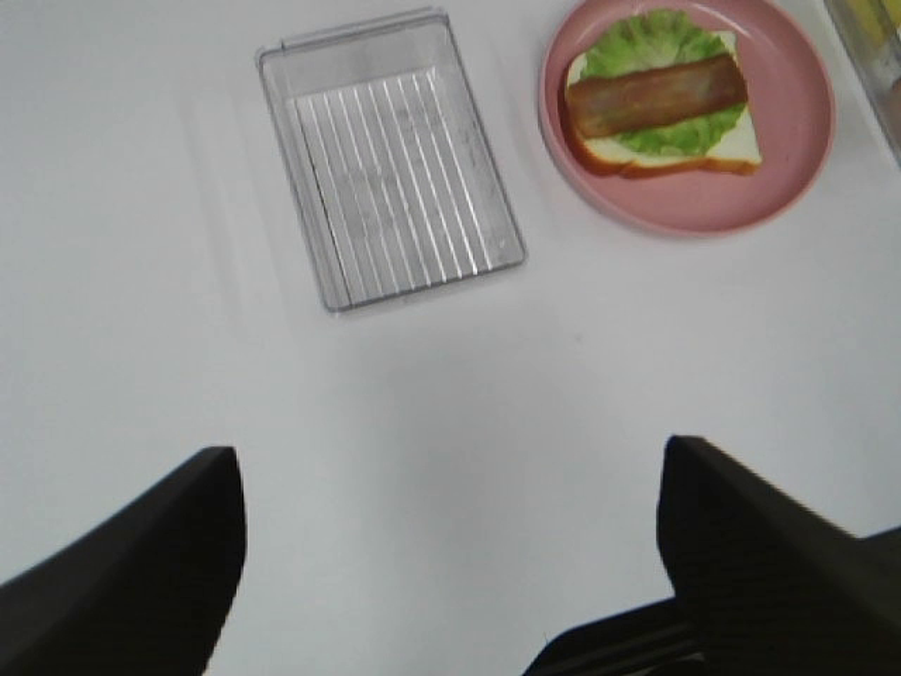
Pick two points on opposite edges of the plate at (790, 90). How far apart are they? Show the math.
Actual span: about 20.5 cm
Edges: (539, 117), (834, 117)
Apparent span = 834 - 539 = 295 px
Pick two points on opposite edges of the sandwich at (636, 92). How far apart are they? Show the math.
Actual span: about 12.9 cm
Edges: (563, 95), (747, 90)
Apparent span = sqrt((747 - 563)^2 + (95 - 90)^2) = 184 px
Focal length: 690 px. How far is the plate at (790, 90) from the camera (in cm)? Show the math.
Distance from the camera = focal length * actual span / apparent span = 690 * 20.5 / 295 = 47.9 cm
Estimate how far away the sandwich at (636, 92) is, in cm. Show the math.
Distance from the camera = focal length * actual span / apparent span = 690 * 12.9 / 184 = 48.4 cm
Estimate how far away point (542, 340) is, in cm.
46.9
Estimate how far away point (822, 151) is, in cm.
48.1
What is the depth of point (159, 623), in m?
0.088
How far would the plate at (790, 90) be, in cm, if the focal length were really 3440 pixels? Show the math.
Distance from the camera = focal length * actual span / apparent span = 3440 * 20.5 / 295 = 239.1 cm
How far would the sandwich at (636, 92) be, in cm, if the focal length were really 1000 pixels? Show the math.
Distance from the camera = focal length * actual span / apparent span = 1000 * 12.9 / 184 = 70.1 cm
